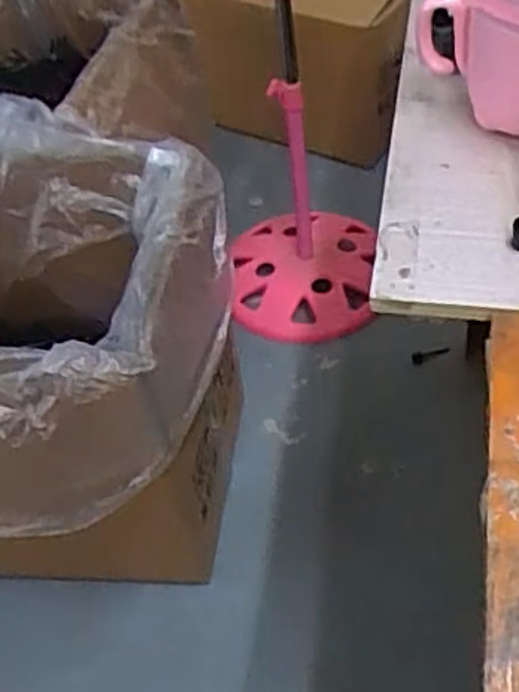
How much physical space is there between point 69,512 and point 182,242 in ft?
0.928

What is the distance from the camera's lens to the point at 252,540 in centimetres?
119.8

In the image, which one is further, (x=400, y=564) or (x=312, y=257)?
(x=312, y=257)

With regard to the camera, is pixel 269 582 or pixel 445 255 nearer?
pixel 445 255

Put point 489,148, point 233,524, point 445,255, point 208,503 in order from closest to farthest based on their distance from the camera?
point 445,255 → point 489,148 → point 208,503 → point 233,524

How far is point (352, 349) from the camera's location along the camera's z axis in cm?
135.5

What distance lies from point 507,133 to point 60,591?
34.90 inches

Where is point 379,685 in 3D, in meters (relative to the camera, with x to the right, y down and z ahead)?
(0.147, 0.410, 1.047)

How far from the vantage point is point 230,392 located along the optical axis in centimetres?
121.3

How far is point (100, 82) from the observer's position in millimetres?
1180

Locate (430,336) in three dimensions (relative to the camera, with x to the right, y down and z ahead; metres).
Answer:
(0.266, -0.015, 1.306)

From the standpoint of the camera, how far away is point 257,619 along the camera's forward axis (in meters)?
1.129

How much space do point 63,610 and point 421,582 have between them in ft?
1.509

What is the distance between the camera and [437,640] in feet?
3.460

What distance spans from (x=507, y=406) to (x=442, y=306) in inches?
2.88

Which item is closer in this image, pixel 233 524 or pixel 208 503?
pixel 208 503

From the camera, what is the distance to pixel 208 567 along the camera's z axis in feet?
3.684

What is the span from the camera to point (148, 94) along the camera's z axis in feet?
4.082

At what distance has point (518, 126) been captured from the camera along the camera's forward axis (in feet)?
1.700

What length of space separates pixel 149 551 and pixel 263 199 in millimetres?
770

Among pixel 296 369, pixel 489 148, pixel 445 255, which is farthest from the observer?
pixel 296 369

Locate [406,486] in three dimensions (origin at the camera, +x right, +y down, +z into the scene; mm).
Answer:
(205, 195, 1178)

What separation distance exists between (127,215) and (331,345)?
492 mm
